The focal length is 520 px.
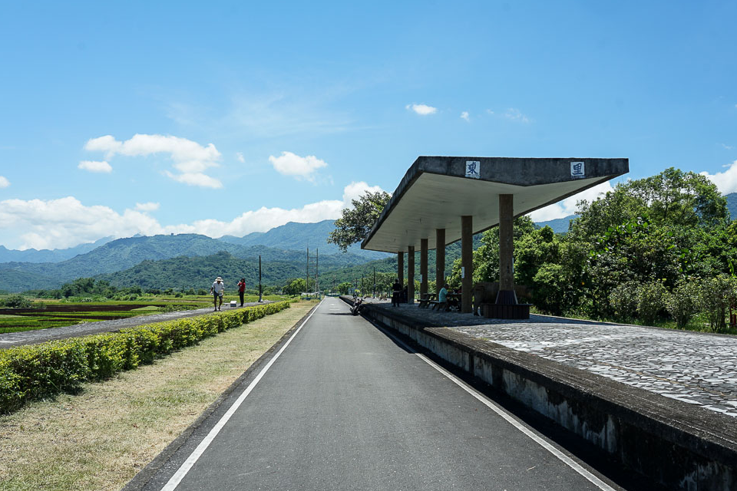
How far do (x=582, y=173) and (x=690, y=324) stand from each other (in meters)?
5.71

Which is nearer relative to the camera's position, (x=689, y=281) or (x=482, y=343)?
(x=482, y=343)

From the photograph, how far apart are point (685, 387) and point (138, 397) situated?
24.4 ft

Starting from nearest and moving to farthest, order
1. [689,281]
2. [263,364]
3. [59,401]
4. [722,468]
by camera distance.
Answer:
[722,468]
[59,401]
[263,364]
[689,281]

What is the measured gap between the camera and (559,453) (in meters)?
5.10

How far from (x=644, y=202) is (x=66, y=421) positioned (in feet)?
209

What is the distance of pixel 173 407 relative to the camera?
7147mm

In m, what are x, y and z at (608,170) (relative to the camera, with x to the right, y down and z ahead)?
(7.76, -2.40, 16.90)

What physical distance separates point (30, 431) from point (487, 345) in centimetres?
750

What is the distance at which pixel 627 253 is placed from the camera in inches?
883

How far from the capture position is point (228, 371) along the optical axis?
34.0ft

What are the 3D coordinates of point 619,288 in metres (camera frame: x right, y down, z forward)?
(9.47, 1.63, 19.49)

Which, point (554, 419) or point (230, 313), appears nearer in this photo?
point (554, 419)

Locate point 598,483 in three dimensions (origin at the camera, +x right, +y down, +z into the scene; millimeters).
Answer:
(1950, 2025, 4316)

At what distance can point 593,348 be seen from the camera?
9880 millimetres

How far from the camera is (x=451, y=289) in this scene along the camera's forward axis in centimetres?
4904

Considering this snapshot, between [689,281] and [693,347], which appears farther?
[689,281]

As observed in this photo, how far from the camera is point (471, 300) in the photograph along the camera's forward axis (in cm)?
2475

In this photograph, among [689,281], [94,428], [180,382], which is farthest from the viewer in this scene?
[689,281]

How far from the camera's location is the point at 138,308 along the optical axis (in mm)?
37299

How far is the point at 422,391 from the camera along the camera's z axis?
819cm

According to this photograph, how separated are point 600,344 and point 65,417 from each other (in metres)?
9.48

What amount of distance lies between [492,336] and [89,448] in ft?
30.3
